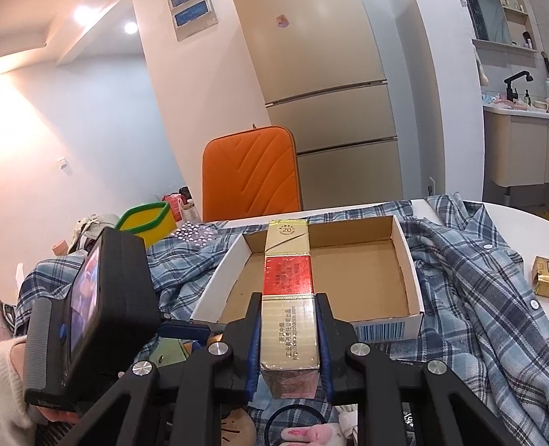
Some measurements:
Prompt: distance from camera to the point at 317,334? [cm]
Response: approximately 9.2 cm

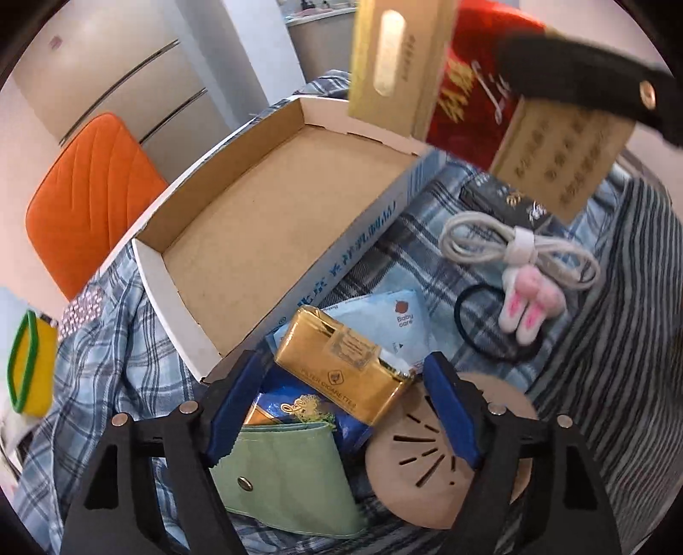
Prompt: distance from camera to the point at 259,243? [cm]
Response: approximately 20.4 cm

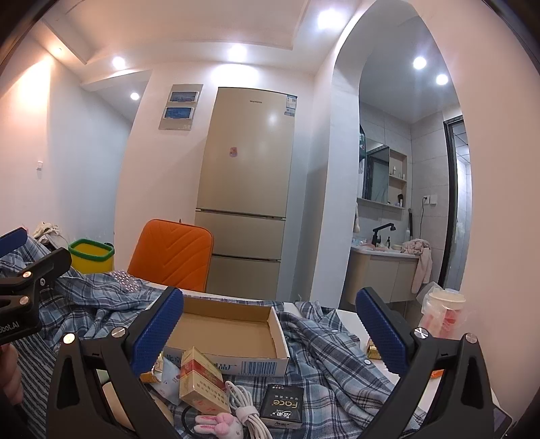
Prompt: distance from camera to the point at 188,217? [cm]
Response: approximately 161.4 cm

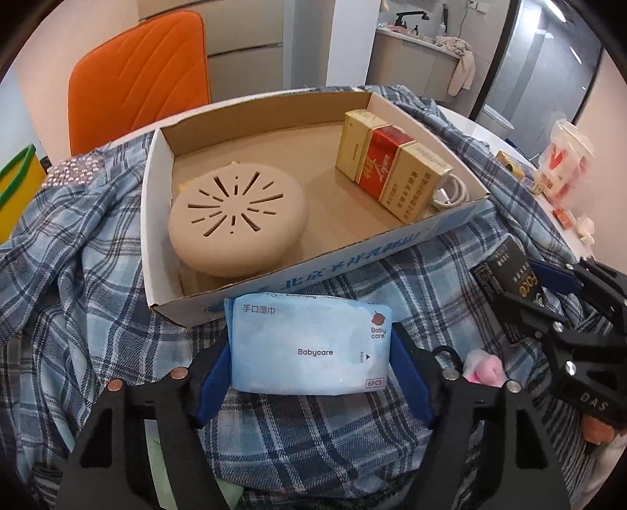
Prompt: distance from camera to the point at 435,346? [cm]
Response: approximately 12.5 cm

